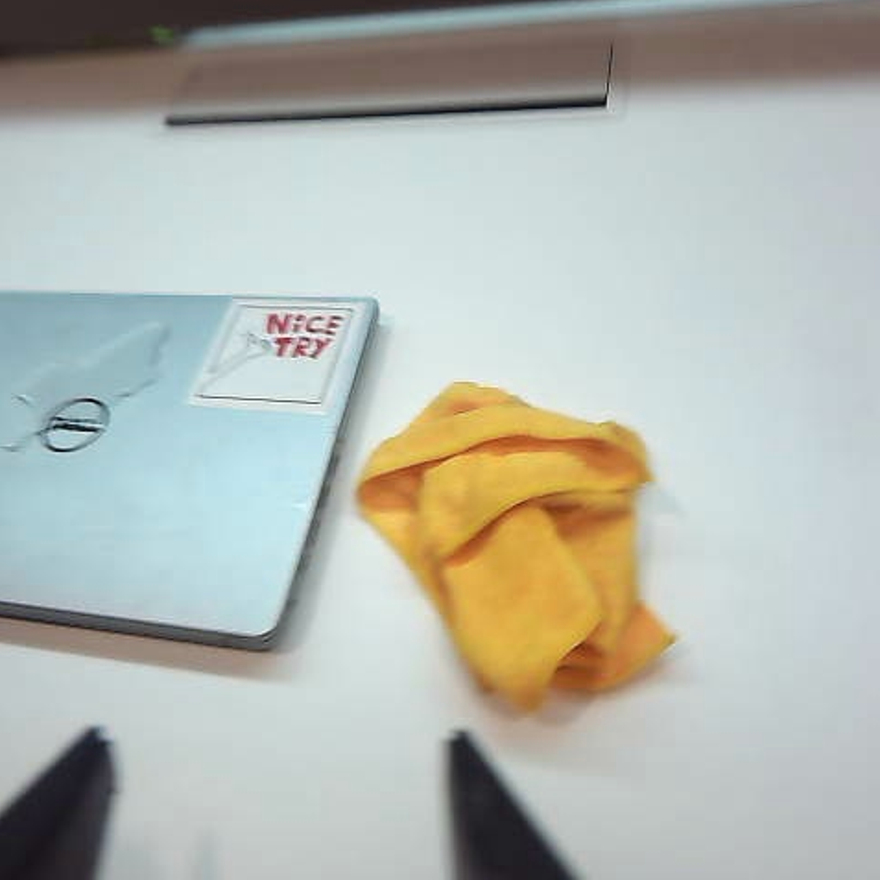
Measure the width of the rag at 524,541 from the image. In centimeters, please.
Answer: 12.0
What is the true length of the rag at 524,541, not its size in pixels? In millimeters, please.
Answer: 176
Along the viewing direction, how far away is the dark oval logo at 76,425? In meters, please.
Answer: 0.495
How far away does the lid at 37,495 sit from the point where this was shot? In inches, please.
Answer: 18.4
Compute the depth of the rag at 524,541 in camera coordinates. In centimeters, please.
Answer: 37.6
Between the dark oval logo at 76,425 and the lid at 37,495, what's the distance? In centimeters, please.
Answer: 5.0
